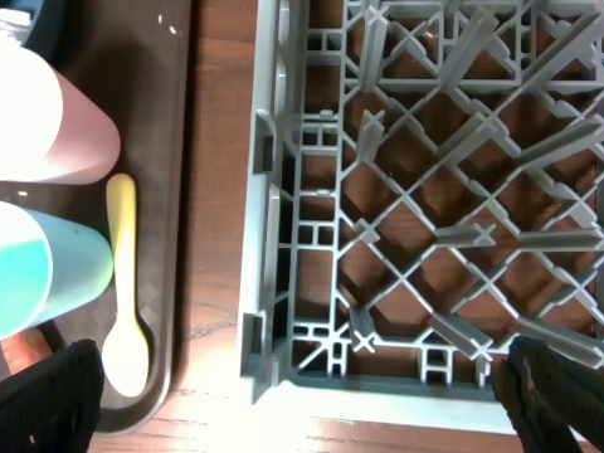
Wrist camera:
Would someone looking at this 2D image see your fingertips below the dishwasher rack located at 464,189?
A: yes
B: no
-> A
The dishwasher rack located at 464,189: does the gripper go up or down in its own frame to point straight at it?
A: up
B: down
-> B
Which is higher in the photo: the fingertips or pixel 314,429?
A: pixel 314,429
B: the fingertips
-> B
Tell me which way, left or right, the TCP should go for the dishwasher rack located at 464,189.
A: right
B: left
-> A
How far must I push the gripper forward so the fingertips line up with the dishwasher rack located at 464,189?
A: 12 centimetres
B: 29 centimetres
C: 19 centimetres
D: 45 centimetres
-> C
